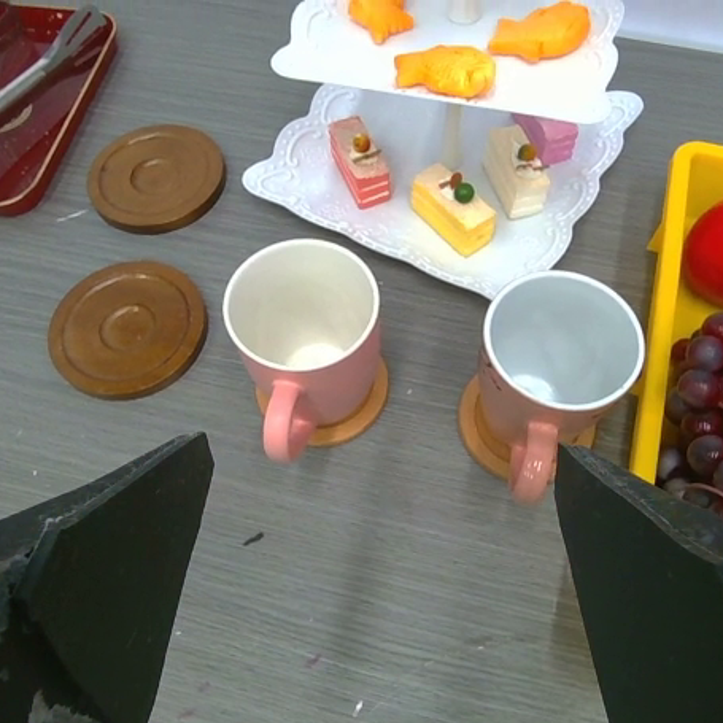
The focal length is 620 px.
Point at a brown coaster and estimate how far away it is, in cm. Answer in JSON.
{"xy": [127, 329], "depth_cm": 43.7}
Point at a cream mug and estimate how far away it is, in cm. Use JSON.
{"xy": [563, 356], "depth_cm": 37.9}
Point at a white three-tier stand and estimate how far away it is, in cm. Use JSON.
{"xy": [421, 127], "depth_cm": 52.5}
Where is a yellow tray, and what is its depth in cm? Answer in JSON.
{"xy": [711, 173], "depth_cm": 44.4}
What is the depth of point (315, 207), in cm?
48.2
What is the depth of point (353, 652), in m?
0.35
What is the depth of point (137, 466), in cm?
12.0
